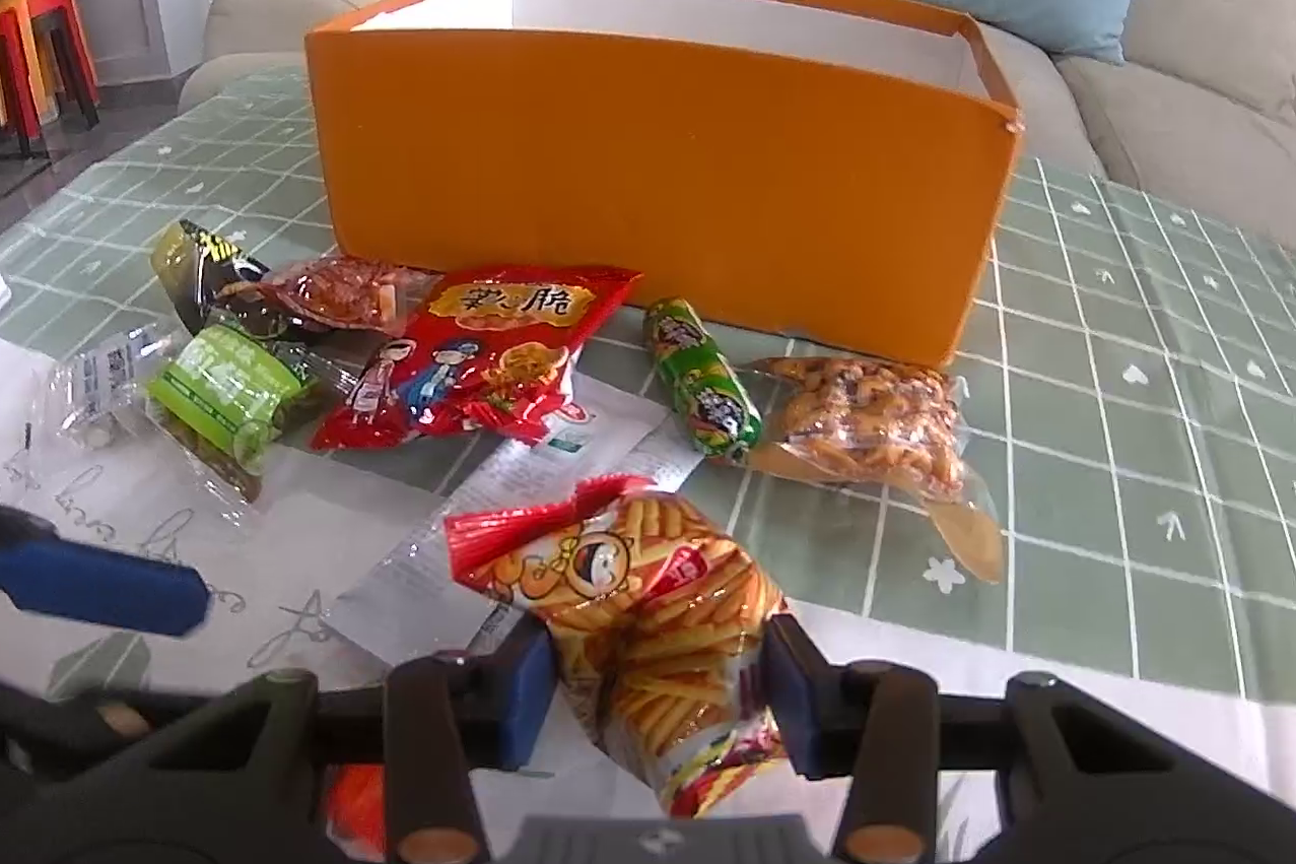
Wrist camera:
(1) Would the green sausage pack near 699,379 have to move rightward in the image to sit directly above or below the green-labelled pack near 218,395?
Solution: no
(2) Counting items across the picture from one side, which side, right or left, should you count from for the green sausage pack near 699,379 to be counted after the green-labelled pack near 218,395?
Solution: left
